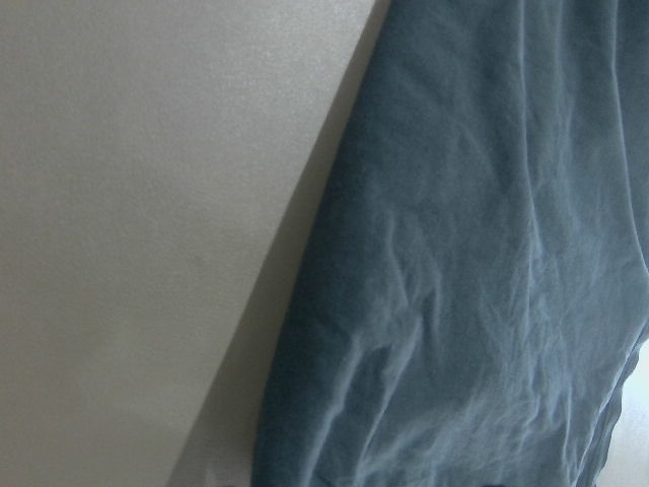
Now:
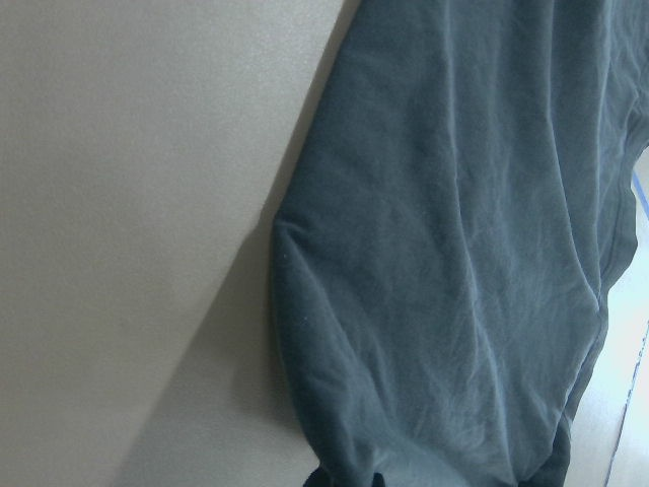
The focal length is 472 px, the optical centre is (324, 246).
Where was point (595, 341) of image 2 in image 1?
[647, 323]
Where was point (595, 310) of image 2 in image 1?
[648, 291]
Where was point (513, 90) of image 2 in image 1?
[578, 36]
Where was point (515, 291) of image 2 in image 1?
[573, 256]
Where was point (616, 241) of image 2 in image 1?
out of view
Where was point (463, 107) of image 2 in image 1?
[531, 42]
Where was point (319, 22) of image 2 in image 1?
out of view
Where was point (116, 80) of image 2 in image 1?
out of view
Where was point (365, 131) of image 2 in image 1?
[435, 47]
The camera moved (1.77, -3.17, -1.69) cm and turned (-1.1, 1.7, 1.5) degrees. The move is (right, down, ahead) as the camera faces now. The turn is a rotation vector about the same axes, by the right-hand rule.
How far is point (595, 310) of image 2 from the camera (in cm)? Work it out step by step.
Match in image 1: (648, 291)
Lens distortion: small
Without the rotation = (648, 291) rotated by (1.1, -1.7, -1.5) degrees = (628, 273)
Shift in y = 273 - 310 = -37 px
Pixels from centre = 273 - 246 = 27 px
Depth = (focal length * move down - pixels from centre * move ahead) / shift = (472 * (-3.17) - 27 * (-1.69)) / (-37) = (-1496.24 - (-45.63)) / (-37) = -1450.61 / (-37) = 39.2 cm
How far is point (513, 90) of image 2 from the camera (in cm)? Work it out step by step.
Match in image 1: (578, 36)
Lens distortion: small
Without the rotation = (578, 36) rotated by (1.1, -1.7, -1.5) degrees = (557, 22)
Shift in y = 22 - 90 = -68 px
Pixels from centre = 22 - 246 = -224 px
Depth = (focal length * move down - pixels from centre * move ahead) / shift = (472 * (-3.17) - (-224) * (-1.69)) / (-68) = (-1496.24 - 378.56) / (-68) = -1874.8 / (-68) = 27.6 cm
